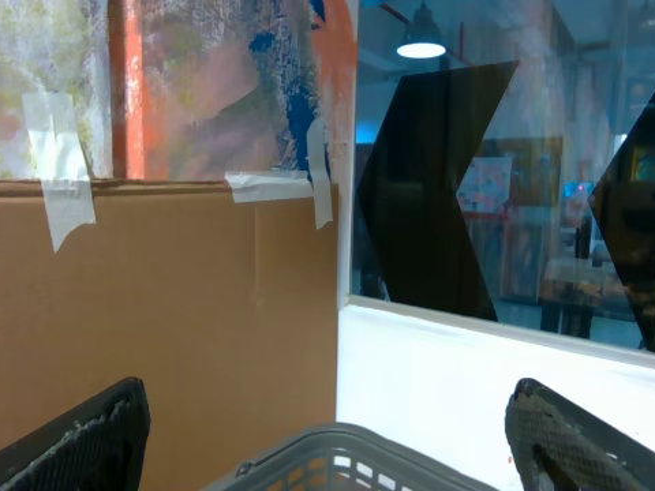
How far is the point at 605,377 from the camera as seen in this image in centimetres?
64.0

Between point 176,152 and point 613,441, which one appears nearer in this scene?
point 613,441

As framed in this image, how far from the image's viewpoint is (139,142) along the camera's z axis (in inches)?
21.11

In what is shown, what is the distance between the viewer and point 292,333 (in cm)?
78.8

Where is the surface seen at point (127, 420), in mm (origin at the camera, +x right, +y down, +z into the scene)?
(-42, 37, 92)

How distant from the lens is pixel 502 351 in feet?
2.38

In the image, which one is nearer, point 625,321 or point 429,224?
point 625,321

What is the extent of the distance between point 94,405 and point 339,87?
821mm

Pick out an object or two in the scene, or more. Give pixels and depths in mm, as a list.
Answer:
- ceiling lamp (420, 48): 791 mm

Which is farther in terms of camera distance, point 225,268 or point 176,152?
point 225,268

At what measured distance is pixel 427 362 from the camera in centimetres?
80.2

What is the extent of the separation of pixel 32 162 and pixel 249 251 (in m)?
0.31

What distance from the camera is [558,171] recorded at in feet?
2.22

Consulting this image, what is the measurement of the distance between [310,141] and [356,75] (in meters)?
0.20

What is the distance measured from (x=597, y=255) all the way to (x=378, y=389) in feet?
1.48

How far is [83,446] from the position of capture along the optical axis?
0.246 feet

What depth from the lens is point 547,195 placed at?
2.256 feet

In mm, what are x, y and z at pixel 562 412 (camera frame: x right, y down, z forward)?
(40, 28, 75)
